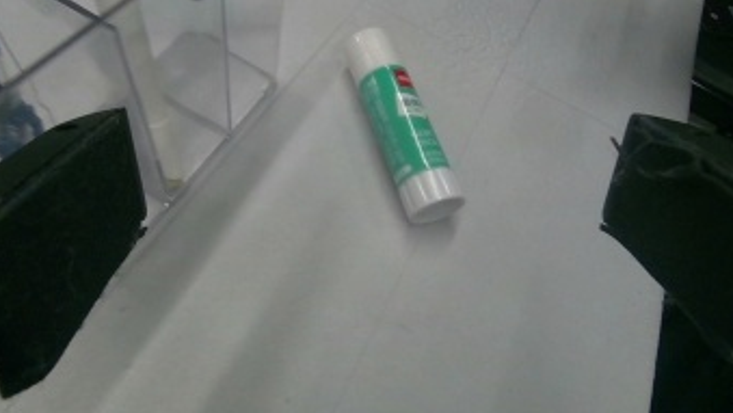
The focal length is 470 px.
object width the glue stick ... 2.5 cm
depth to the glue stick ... 18.8 cm
